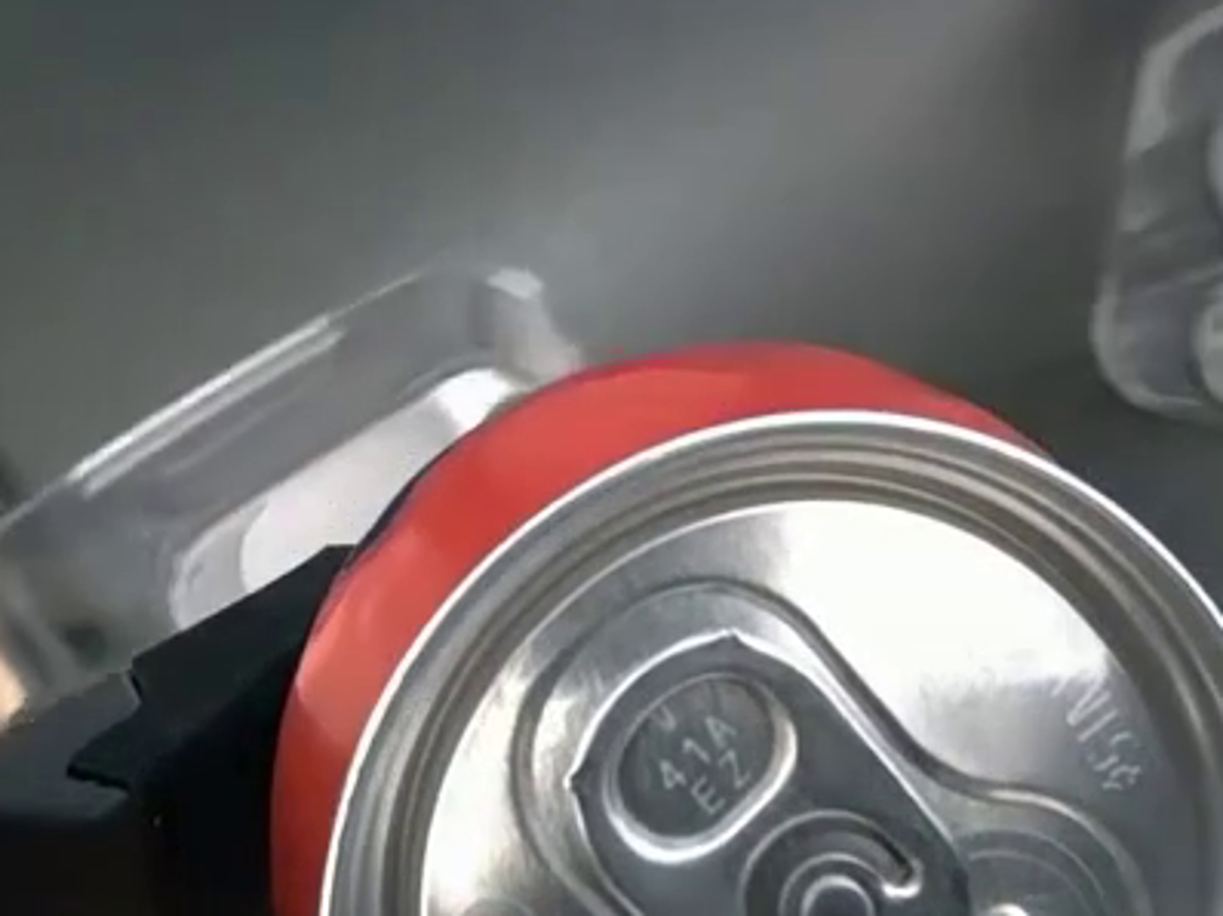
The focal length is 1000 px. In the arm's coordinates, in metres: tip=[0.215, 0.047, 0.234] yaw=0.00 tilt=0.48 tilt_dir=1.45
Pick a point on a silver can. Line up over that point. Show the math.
Silver can: at (825, 711)
Spot straight below the gripper: (677, 599)
Offset right in the picture ≈ 0.004 m
Offset up in the picture ≈ -0.006 m
Picture right, in the arm's axes = (cos(yaw), sin(yaw)) = (cos(0.00), sin(0.00)) = (1.000, 0.000)
Picture up, in the arm's axes = (-sin(yaw), cos(yaw)) = (0.000, 1.000)
Move = offset right × picture right + offset up × picture up = 0.004 × (1.000, 0.000) + (-0.006) × (0.000, 1.000) = (0.004, -0.006) m
Goal = tip + move = (0.215, 0.047) + (0.004, -0.006) = (0.219, 0.041) m
Length of the move = √(0.004² + (-0.006)²) = 0.007 m
Lined up to begin with (within 0.02 m)? 0.007 < 0.02, so yes
